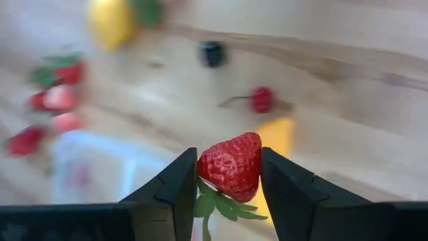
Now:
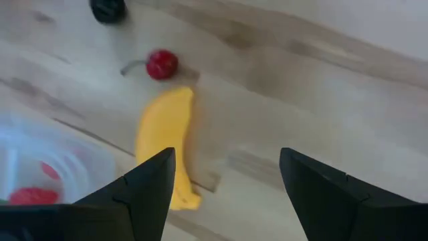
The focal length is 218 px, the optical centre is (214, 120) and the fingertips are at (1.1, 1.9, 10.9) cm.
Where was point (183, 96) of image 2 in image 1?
[280, 126]
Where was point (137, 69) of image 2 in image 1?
[235, 103]
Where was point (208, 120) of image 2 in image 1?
[303, 147]
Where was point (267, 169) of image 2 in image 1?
[362, 189]
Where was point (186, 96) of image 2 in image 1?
[282, 126]
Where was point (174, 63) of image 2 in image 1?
[270, 98]
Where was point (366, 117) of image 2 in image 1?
out of view
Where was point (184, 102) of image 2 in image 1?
[282, 132]
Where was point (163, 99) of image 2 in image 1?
[260, 129]
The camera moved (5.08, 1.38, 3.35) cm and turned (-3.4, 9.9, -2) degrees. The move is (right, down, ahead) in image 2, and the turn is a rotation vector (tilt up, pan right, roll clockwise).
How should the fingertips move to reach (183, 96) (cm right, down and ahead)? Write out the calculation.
Match in image 1: (280, 126)
Lens distortion: small
Without the rotation = (280, 126) rotated by (3.4, -9.9, 2) degrees = (241, 115)
Parallax in x = 241 − 183 = 58 px
Pixels from centre = 241 − 214 = 27 px
Depth = (focal length × move right − pixels from centre × move ahead) ÷ parallax = (218 × 5.08 − 27 × 3.35) ÷ 58 = (1107.44 − 90.45) ÷ 58 = 1016.99 ÷ 58 = 17.5 cm
Right of the camera = (x − centre x) × depth ÷ focal length = (183 − 214) × 17.5 ÷ 218 = -2.5 cm
Down from the camera = (y − centre y) × depth ÷ focal length = (96 − 120) × 17.5 ÷ 218 = -1.9 cm
From the fingertips = (right, down, depth) − fingertips = (-2.5, -1.9, 17.5) − (1.1, 1.9, 10.9) = (-3.6, -3.8, 6.6) cm
Would closing now pinch that exact spot? no
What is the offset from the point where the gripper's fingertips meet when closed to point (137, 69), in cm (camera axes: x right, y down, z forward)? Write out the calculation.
Match in image 1: (235, 103)
Lens distortion: small
Without the rotation = (235, 103) rotated by (3.4, -9.9, 2) degrees = (198, 90)
Parallax in x = 198 − 137 = 61 px
Pixels from centre = 198 − 214 = -16 px
Depth = (focal length × move right − pixels from centre × move ahead) ÷ parallax = (218 × 5.08 − (-16) × 3.35) ÷ 61 = (1107.44 − (-53.6)) ÷ 61 = 1161.04 ÷ 61 = 19.0 cm
Right of the camera = (x − centre x) × depth ÷ focal length = (137 − 214) × 19.0 ÷ 218 = -6.7 cm
Down from the camera = (y − centre y) × depth ÷ focal length = (69 − 120) × 19.0 ÷ 218 = -4.4 cm
From the fingertips = (right, down, depth) − fingertips = (-6.7, -4.4, 19.0) − (1.1, 1.9, 10.9) = (-7.8, -6.3, 8.1) cm
Would closing now pinch that exact spot? no
